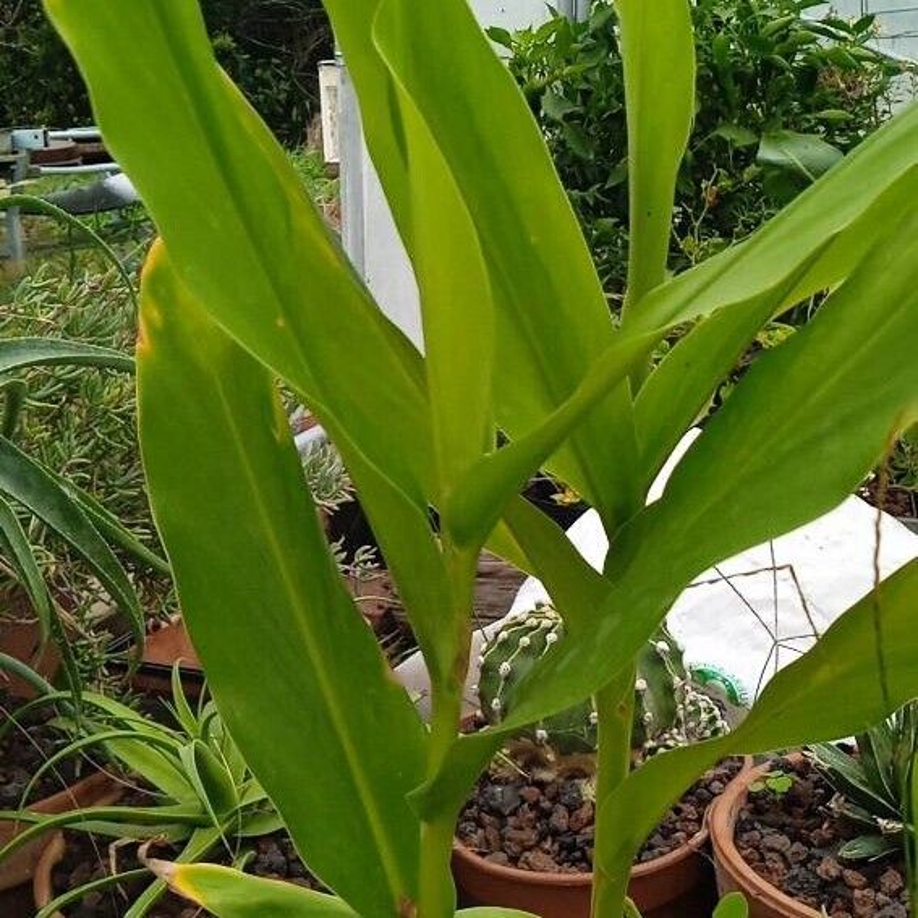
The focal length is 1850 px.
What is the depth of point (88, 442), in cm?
144.3
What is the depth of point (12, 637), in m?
1.48
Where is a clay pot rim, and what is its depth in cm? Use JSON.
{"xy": [586, 876], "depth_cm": 129.8}
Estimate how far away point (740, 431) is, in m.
0.84
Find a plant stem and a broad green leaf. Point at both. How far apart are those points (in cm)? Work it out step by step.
Plant stem: at (441, 747), depth: about 87.9 cm
Broad green leaf: at (449, 305), depth: about 81.0 cm
Difference across the image: about 20.4 cm
Depth difference = 87.9 - 81.0 = 6.9 cm
Straight-line distance = sqrt(difference across the image^2 + depth difference^2) = sqrt(20.4^2 + 6.9^2) = 21.5 cm
